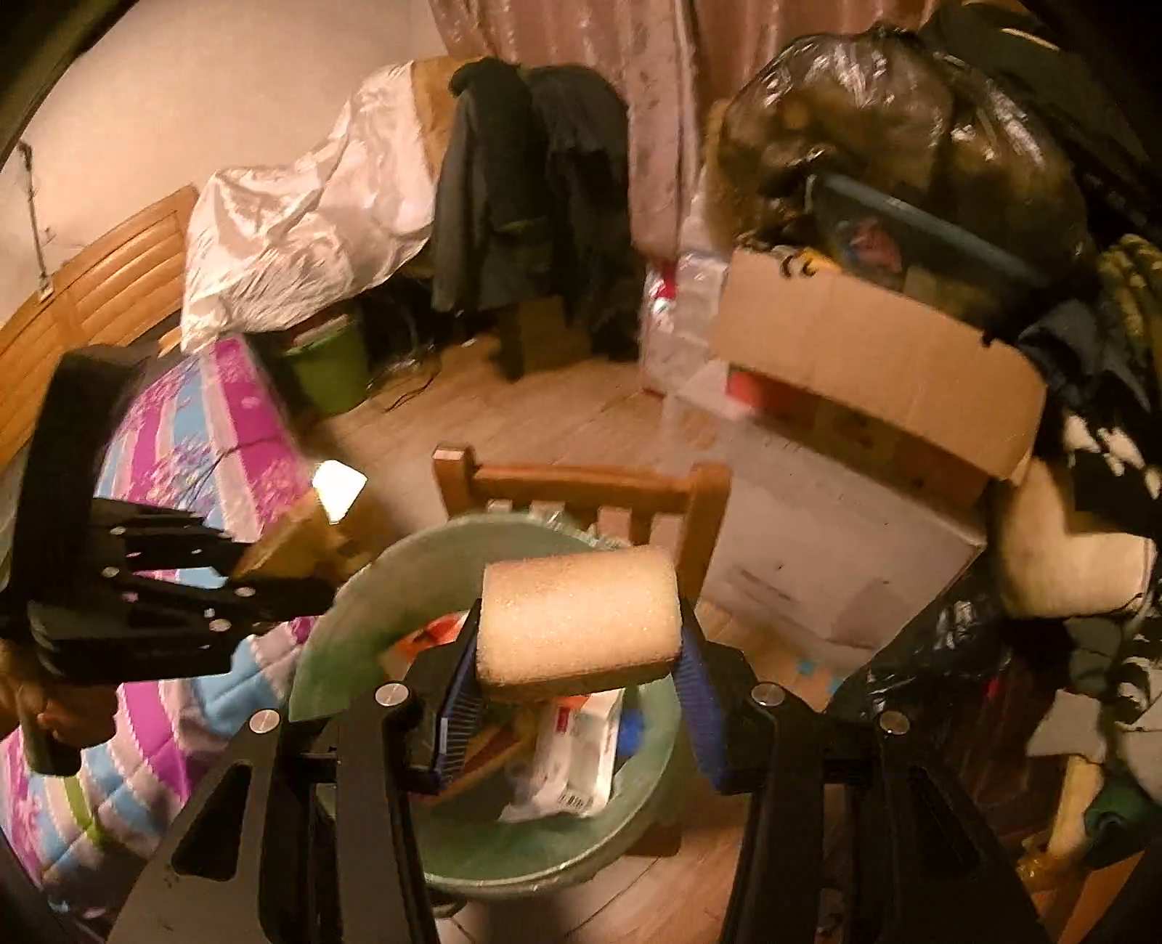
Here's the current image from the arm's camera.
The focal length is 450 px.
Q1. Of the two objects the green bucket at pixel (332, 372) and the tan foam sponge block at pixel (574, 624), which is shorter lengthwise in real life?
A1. The tan foam sponge block.

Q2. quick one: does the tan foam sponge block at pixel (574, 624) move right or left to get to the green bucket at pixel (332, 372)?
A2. Left.

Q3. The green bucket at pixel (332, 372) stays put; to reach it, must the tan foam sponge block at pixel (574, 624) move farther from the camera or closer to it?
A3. Farther.

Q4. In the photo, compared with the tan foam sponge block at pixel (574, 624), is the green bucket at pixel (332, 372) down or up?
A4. Up.

